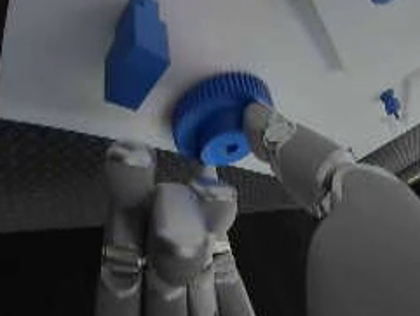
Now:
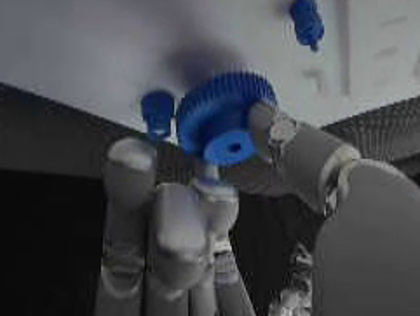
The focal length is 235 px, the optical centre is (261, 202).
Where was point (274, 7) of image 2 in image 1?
[373, 91]
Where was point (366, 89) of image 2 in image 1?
[416, 111]
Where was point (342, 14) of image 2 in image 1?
[405, 84]
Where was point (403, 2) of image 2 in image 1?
out of view
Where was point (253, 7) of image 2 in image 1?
[363, 94]
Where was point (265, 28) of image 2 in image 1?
[366, 101]
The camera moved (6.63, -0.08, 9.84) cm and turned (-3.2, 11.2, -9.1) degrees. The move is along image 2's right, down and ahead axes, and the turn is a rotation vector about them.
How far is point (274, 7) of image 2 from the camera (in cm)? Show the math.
Same point in image 1: (373, 91)
Lens distortion: too large to triangulate
Depth by eye: about 9.7 cm
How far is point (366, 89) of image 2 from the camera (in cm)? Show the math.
Same point in image 1: (416, 111)
Lens distortion: too large to triangulate
Depth by eye: about 18.5 cm
